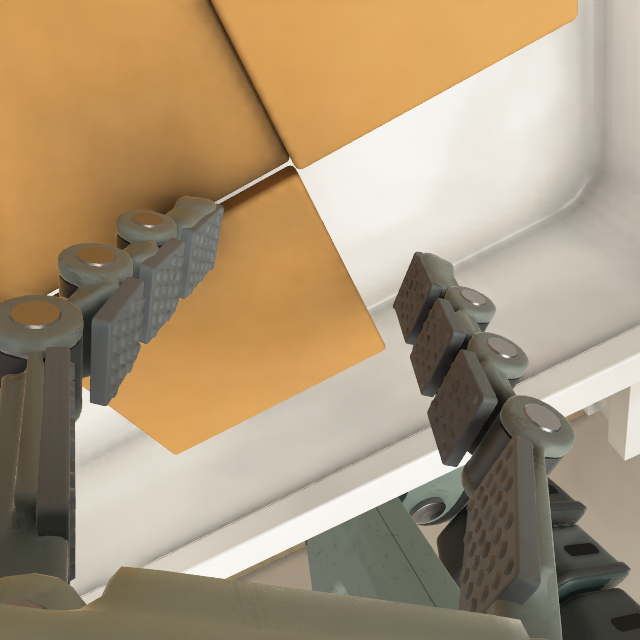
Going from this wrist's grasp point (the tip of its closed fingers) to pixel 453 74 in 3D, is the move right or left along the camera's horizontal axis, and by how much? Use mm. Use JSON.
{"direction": "right", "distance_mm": 45}

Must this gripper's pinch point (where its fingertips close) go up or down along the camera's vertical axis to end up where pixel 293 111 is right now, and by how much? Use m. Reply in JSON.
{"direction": "up", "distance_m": 0.047}

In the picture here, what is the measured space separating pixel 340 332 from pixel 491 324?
0.15m

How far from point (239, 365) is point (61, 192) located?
0.09 metres

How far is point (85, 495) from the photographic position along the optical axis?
36.3 centimetres

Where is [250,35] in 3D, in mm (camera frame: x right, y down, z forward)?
(-18, -73, 125)

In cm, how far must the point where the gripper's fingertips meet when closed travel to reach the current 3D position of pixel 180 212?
4.0

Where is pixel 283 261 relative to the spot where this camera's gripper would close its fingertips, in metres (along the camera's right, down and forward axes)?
(-0.008, -0.008, 0.023)

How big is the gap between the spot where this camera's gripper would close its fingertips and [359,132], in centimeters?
4.8

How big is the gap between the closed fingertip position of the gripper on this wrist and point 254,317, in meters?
0.04

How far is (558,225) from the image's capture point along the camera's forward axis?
13.68 inches

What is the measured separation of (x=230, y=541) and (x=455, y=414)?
0.735 feet

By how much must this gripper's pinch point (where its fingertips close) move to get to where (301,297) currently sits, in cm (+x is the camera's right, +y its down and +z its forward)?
(-0.2, 0.5, 3.6)

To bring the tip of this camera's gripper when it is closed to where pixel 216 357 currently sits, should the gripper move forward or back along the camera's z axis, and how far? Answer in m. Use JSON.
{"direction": "forward", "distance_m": 0.044}

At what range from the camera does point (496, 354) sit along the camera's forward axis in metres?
0.12

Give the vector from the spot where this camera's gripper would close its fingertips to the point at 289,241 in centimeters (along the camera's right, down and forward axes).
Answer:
(-0.5, -1.4, 1.9)

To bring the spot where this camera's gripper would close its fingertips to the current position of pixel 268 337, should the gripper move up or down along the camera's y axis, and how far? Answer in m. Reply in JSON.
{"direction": "down", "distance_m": 0.020}

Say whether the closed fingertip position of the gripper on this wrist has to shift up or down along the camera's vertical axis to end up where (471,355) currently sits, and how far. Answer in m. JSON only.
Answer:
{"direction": "down", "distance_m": 0.021}

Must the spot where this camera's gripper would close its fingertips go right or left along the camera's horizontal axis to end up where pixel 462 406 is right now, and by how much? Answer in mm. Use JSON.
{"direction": "right", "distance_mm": 37}

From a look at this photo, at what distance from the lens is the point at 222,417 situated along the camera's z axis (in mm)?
217
